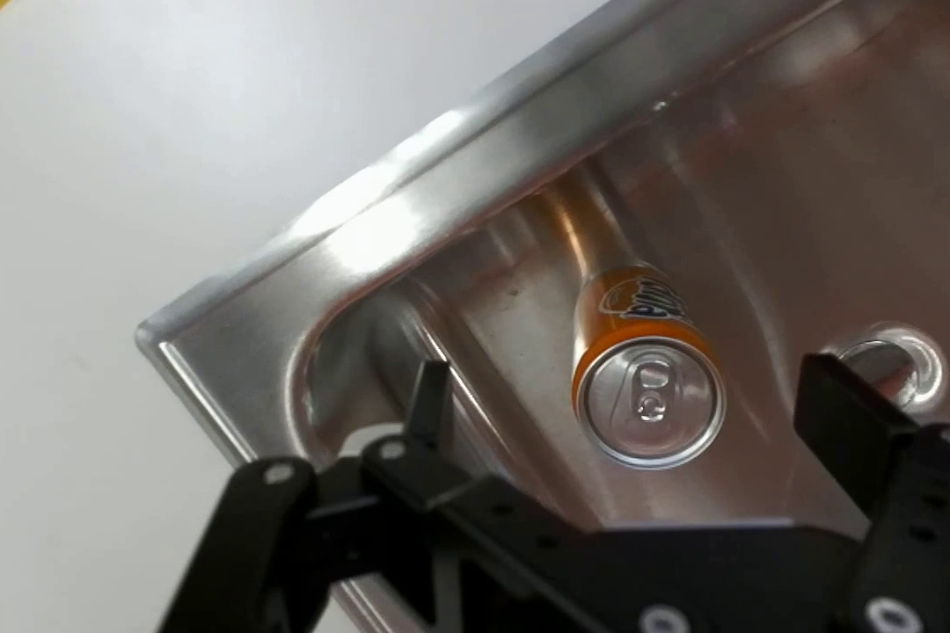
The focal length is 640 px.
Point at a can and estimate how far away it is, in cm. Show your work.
Pixel: (648, 385)
Edges: (573, 397), (704, 341)
Apparent size = √((704 - 573)² + (397 - 341)²) = 142 px
Actual size ≈ 5.2 cm
Depth = focal length × actual size / apparent size = 640 × 5.2 / 142 = 23.4 cm
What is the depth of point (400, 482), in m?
0.10
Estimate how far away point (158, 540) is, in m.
0.27
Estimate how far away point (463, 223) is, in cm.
21.4
